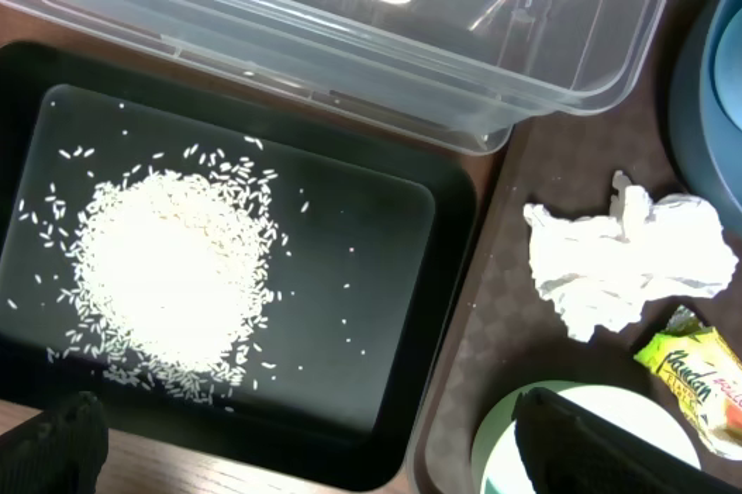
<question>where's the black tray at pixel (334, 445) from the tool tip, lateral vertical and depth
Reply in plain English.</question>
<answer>1.7 cm right, 15.6 cm down and 12.9 cm forward to reach the black tray.</answer>
